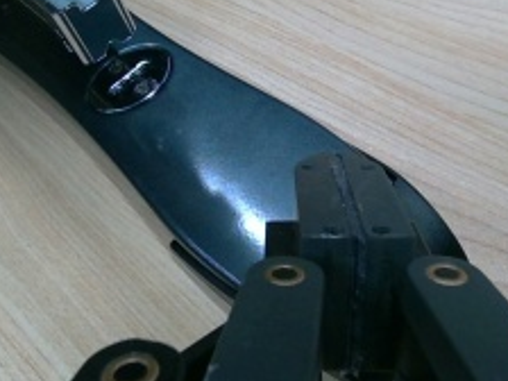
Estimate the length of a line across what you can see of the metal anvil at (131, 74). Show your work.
True size ≈ 2.7 cm
Endpoints: (97, 108), (160, 46)
Size in the image = √((160 - 97)² + (108 - 46)²) = 88 px
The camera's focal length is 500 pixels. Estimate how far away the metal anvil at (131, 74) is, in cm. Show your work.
Distance from the camera = focal length · true size / size in the image = 500 · 2.7 / 88 = 15.3 cm
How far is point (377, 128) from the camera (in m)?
0.146
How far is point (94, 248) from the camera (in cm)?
13.6
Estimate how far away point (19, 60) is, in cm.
15.8
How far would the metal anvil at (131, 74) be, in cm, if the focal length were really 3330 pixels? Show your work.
Distance from the camera = focal length · true size / size in the image = 3330 · 2.7 / 88 = 102.2 cm
